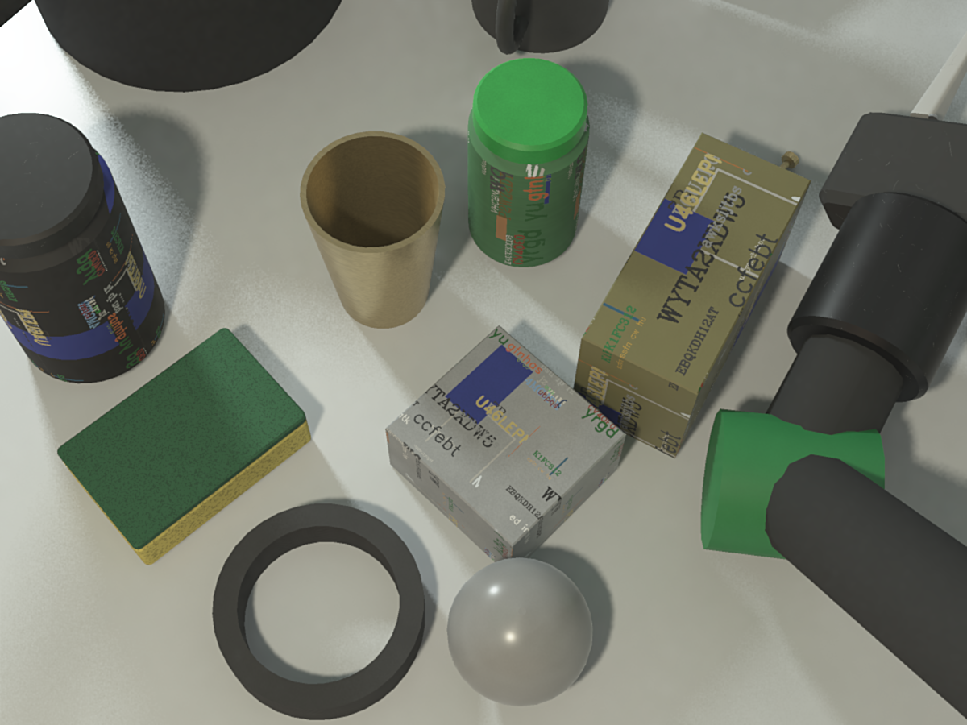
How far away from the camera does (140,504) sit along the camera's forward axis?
65.0 cm

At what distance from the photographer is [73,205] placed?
594mm

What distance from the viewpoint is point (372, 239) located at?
2.409 ft

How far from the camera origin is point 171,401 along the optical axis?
674mm

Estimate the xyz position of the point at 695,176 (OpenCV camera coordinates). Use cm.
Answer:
(10.6, -9.3, 67.8)

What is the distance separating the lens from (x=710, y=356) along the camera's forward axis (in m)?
0.634

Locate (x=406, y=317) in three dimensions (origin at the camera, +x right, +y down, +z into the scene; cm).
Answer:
(-4.1, -2.4, 72.3)

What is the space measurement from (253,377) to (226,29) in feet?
0.682

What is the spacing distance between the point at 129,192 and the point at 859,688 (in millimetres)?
469

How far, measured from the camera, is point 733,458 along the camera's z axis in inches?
23.75

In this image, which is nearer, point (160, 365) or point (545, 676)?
point (545, 676)

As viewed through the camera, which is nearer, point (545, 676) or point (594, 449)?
point (545, 676)

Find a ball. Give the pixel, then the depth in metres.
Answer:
(520, 631), 0.589 metres

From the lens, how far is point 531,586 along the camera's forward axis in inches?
23.60

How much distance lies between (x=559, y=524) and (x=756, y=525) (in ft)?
0.359

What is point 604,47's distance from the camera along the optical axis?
2.666ft

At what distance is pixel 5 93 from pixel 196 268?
17.0cm

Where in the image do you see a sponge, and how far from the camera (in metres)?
(186, 445), 0.664 metres
